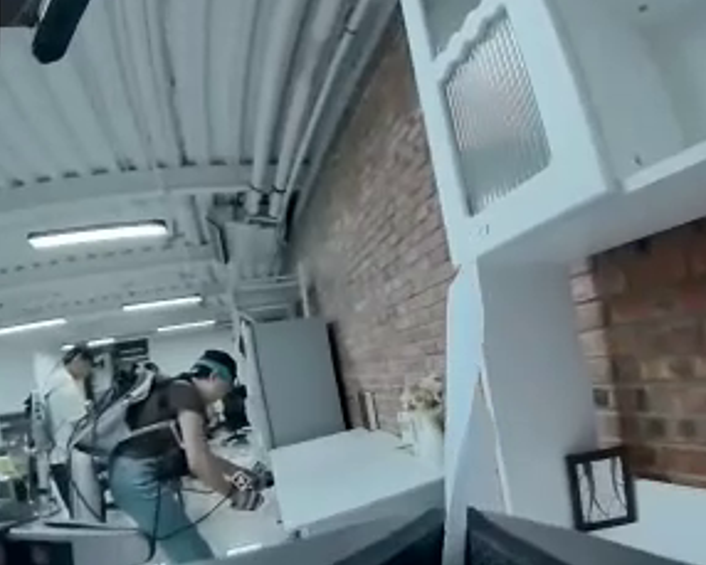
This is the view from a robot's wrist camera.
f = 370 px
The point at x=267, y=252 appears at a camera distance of 462 cm.
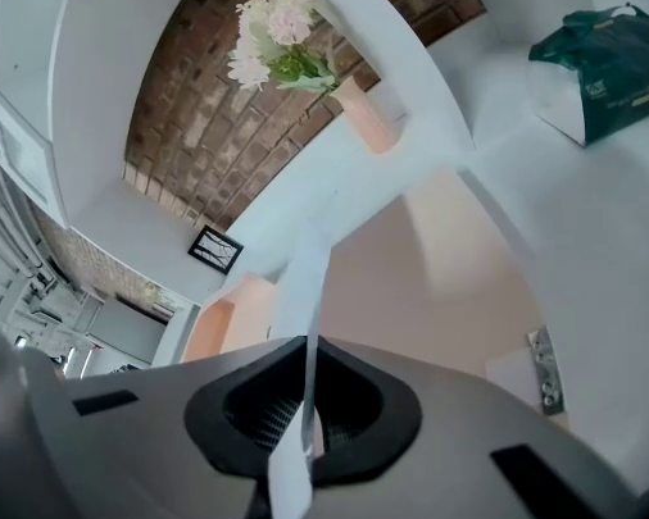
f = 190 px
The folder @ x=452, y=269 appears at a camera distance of 14 cm.
